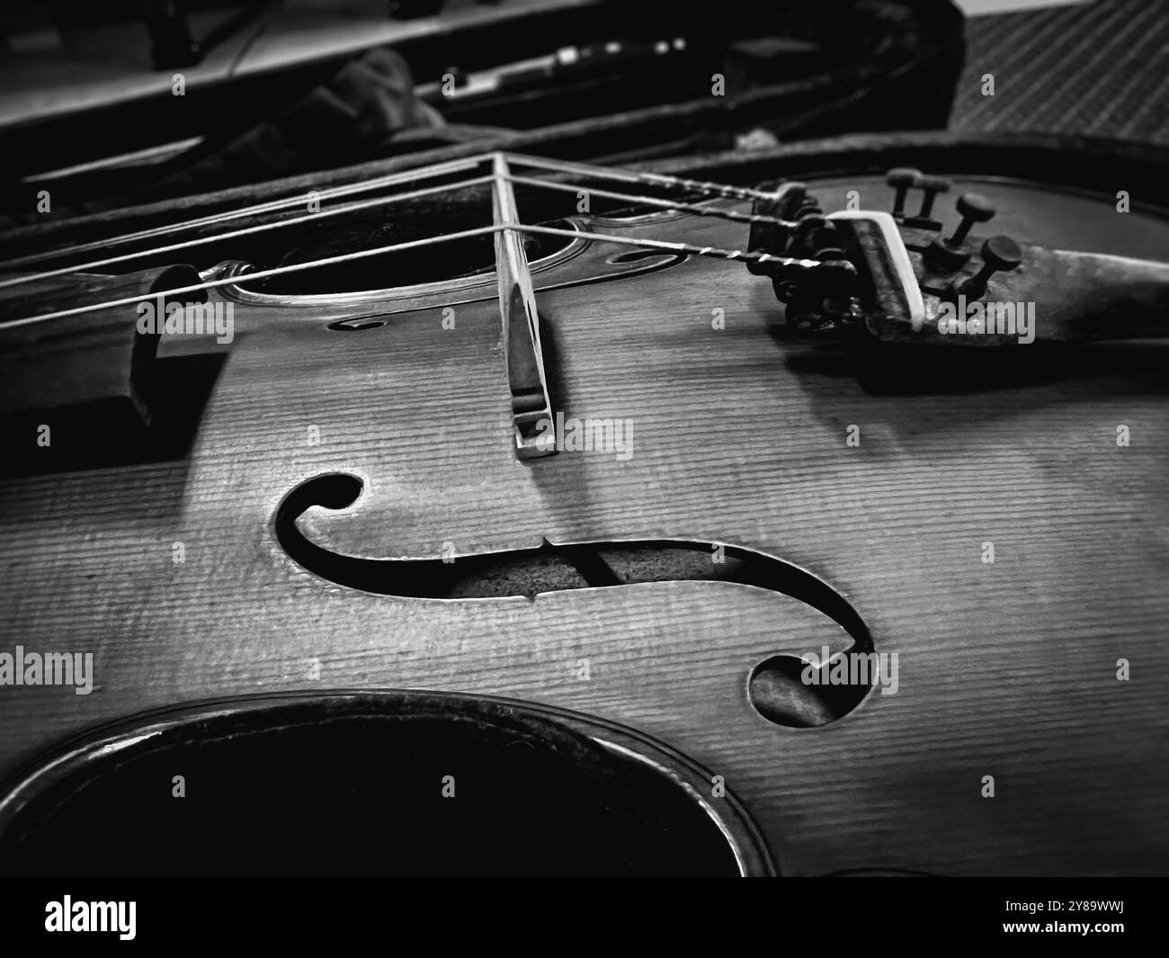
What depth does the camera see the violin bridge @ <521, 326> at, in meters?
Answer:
Roughly 0.129 m.
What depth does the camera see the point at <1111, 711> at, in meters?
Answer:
Roughly 0.108 m.
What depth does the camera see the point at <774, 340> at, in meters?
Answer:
Roughly 0.139 m.
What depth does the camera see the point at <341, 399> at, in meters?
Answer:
Roughly 0.133 m.
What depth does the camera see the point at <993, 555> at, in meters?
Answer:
Roughly 0.117 m.
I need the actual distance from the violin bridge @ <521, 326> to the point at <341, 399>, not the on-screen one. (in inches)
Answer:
Roughly 1.0 in.
